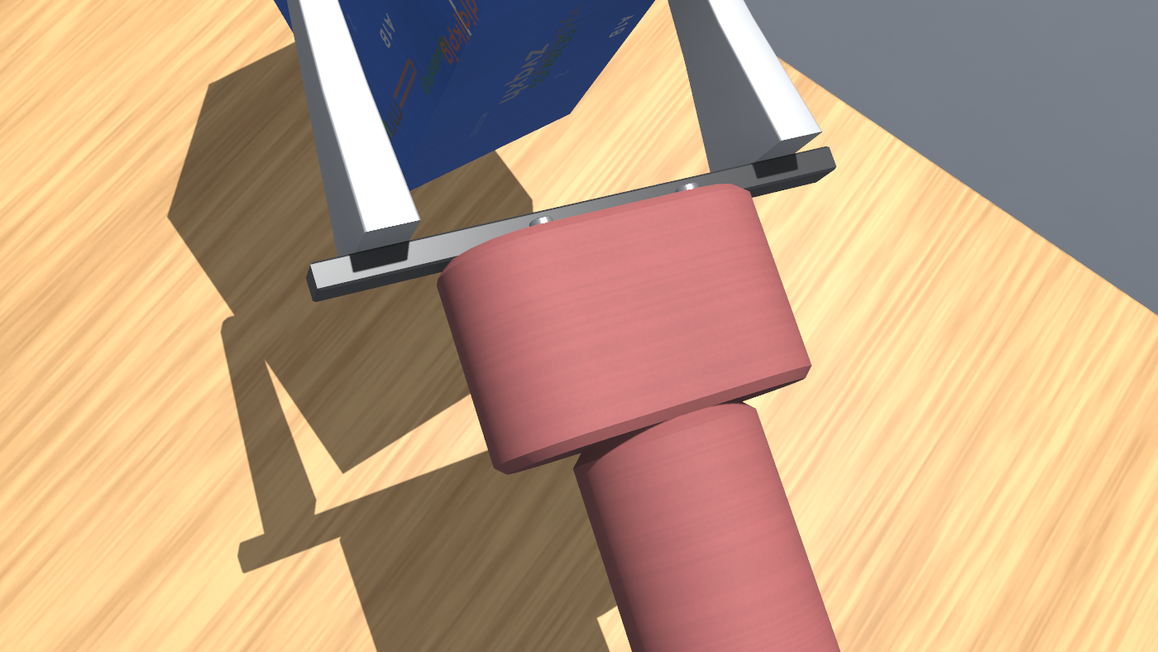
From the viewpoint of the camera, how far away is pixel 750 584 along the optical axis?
0.722 ft

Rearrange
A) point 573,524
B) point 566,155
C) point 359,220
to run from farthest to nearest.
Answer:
point 566,155 → point 573,524 → point 359,220

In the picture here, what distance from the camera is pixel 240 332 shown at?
360mm

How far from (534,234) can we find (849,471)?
18.3 cm

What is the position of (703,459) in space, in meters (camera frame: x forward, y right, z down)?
(0.223, 0.024, 0.026)

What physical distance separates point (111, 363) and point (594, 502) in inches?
7.51

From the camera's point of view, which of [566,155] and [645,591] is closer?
[645,591]

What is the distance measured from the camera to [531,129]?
0.340 m

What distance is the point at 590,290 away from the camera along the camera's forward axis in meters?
0.226

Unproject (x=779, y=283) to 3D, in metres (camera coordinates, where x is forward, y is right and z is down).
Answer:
(0.246, 0.043, -0.009)

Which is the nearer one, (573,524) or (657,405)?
(657,405)

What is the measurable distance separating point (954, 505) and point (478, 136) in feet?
0.630

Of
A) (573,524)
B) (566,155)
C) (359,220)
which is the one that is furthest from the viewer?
(566,155)

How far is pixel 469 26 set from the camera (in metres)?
0.232

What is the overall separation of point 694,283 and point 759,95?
5.1 centimetres

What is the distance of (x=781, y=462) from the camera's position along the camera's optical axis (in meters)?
0.365

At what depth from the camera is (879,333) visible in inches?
15.12

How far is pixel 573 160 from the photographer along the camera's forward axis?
0.393m

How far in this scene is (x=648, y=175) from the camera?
394mm

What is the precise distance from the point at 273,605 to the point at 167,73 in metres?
0.182

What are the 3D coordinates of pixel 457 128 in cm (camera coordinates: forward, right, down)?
(29.4, -3.1, -5.1)
